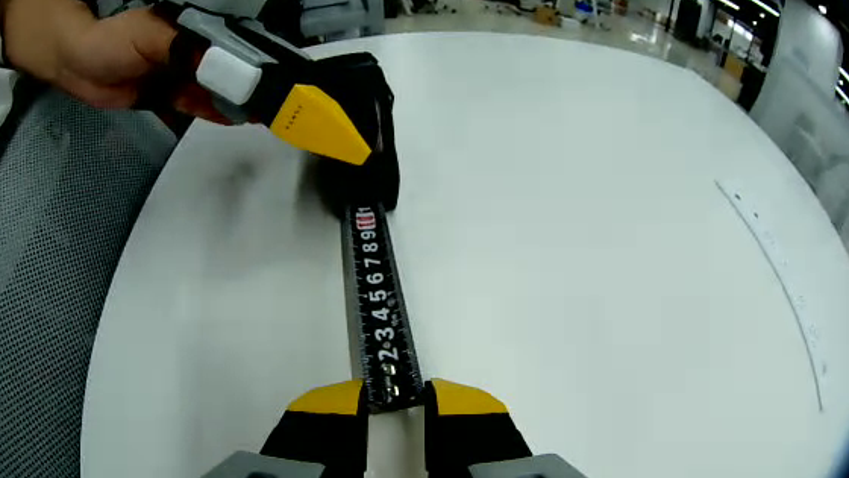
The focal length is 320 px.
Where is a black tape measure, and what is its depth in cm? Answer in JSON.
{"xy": [388, 358], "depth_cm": 11.8}
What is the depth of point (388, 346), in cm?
13.0
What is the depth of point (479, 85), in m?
0.348
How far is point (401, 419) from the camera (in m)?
0.119
